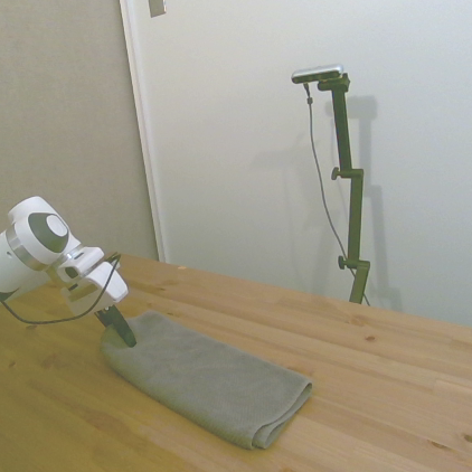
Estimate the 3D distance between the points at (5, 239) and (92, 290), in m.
0.187
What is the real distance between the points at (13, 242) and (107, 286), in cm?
17.9
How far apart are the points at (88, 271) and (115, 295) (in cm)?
6.7
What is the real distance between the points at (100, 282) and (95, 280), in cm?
0.9
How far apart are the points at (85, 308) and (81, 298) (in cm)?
2.5
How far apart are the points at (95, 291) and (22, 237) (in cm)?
17.3
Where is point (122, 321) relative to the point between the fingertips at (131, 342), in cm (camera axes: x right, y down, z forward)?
-1.5, -4.8, -2.2
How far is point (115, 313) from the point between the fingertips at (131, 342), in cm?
7.6
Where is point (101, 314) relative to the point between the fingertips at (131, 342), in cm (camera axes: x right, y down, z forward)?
-6.0, -5.6, -0.2
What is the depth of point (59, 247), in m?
0.763
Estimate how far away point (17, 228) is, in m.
0.746
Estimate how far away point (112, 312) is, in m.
0.852
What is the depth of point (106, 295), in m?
0.803
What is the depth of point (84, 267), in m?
0.795
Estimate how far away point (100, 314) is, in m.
0.882
